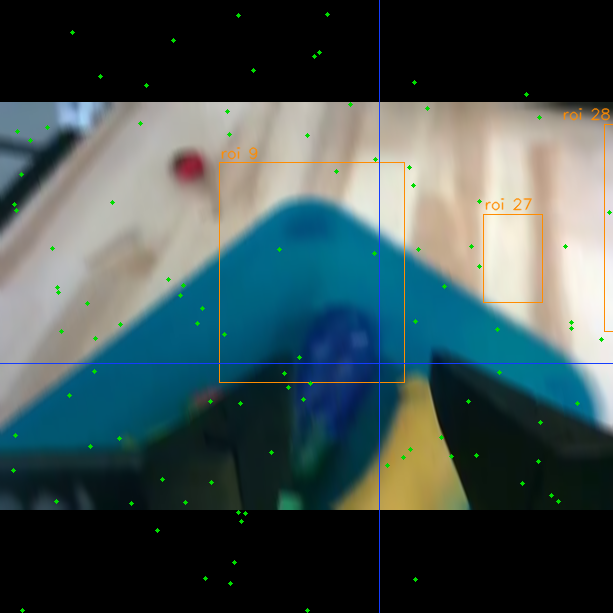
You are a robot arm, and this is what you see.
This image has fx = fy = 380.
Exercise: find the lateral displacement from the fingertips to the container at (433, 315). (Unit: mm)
right by 25
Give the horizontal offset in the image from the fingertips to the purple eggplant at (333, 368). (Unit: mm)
left by 12
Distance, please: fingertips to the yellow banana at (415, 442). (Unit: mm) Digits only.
45
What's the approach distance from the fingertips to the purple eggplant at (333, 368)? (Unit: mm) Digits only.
31
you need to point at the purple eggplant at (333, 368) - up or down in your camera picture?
down
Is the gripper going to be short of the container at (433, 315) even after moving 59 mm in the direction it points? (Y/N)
N.
